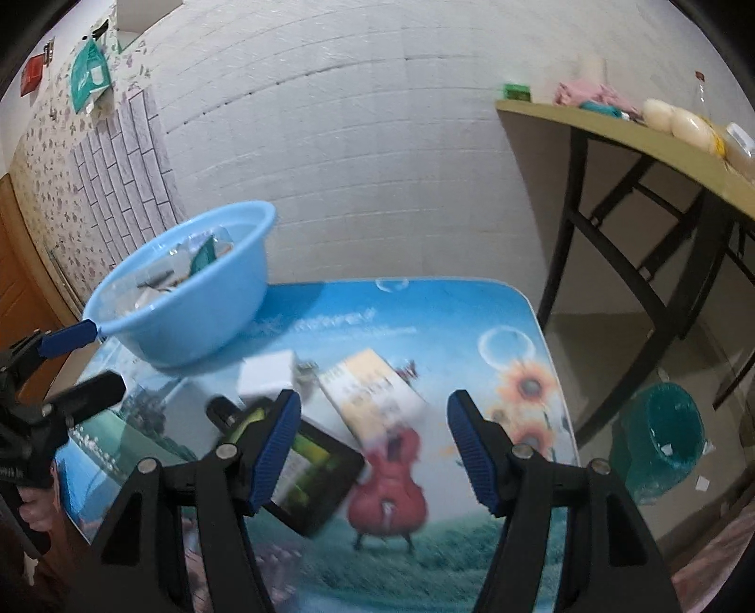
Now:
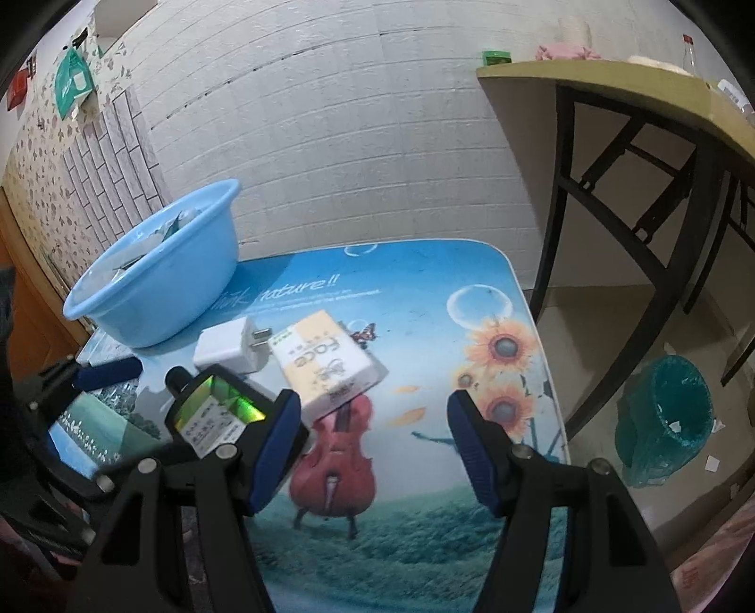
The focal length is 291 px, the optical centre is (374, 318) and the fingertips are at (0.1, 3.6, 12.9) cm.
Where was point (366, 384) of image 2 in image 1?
[416, 421]
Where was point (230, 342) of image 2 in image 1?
[278, 375]
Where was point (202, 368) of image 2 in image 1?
[249, 401]
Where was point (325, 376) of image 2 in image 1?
[383, 416]
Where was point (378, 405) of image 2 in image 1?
[425, 438]
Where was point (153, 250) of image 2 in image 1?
[193, 279]
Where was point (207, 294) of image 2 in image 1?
[239, 319]
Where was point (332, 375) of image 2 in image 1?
[389, 414]
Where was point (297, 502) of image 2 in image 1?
[356, 526]
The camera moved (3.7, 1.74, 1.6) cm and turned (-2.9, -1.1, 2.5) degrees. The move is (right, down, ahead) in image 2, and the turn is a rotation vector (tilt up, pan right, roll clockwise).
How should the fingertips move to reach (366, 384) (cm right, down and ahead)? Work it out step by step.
Match in image 1: (416, 421)
Lens distortion: small
Corrected for the turn = (416, 421) rotated by (2.9, 1.1, -2.5) degrees = (425, 403)
Shift in x = 425 - 366 = 59 px
Pixels from centre = 425 - 374 = 51 px
Depth = (focal length * move right - pixels from centre * move ahead) / shift = (291 * 3.7 - 51 * 1.6) / 59 = (1076.7 - 81.6) / 59 = 995.1 / 59 = 16.9 cm
Right of the camera = (x - centre x) * depth / focal length = (366 - 374) * 16.9 / 291 = -0.5 cm
Down from the camera = (y - centre y) * depth / focal length = (384 - 318) * 16.9 / 291 = 3.8 cm
Offset = (right, down, depth) - fingertips = (-0.5, 3.8, 16.9) - (0.1, 3.6, 12.9) = (-0.6, 0.2, 4.0) cm
Would closing now pinch that exact spot? no
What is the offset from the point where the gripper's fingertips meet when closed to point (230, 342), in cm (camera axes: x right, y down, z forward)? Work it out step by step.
Match in image 1: (278, 375)
Lens distortion: too large to triangulate
Depth ≈ 18.1 cm
Right of the camera ≈ -9.9 cm
Down from the camera ≈ 1.6 cm
Offset = (right, down, depth) - fingertips = (-9.9, 1.6, 18.1) - (0.1, 3.6, 12.9) = (-10.0, -2.0, 5.2) cm
Would closing now pinch that exact spot? no
